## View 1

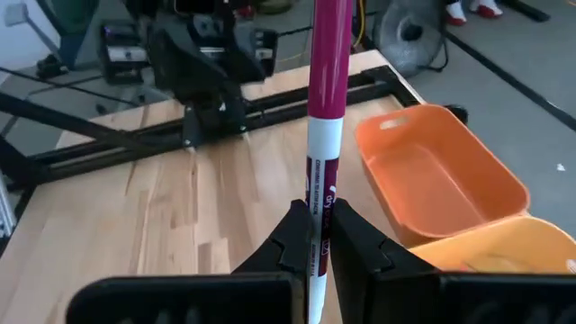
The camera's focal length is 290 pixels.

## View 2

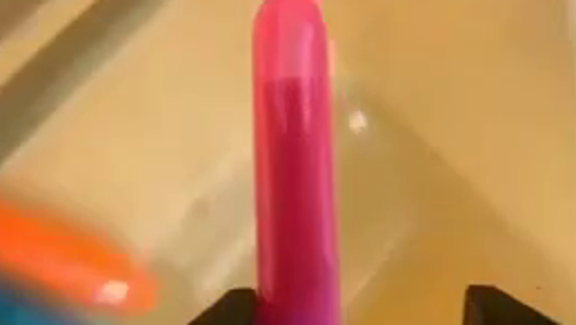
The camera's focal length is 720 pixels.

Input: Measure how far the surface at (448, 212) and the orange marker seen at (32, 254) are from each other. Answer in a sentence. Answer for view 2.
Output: It comes to 13.8 centimetres.
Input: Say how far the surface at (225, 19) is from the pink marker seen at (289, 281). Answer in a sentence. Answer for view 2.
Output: It comes to 9.3 centimetres.
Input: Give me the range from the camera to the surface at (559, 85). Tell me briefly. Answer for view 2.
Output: Maybe 15.2 centimetres.
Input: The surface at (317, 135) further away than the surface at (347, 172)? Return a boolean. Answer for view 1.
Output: False
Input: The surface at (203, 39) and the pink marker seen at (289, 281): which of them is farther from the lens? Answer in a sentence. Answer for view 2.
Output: The more distant is the surface at (203, 39).
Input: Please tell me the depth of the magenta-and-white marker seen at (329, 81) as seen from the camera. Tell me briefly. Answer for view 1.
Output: Roughly 8.6 centimetres.
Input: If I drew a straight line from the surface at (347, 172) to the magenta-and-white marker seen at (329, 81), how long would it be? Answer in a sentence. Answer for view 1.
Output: It comes to 40.0 centimetres.
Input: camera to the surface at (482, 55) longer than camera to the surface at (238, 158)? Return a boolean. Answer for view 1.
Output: True
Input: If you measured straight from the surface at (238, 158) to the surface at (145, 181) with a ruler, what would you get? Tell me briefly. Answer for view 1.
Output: approx 17.3 centimetres
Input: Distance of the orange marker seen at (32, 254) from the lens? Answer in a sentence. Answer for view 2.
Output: The orange marker seen at (32, 254) sits about 16.5 centimetres away.
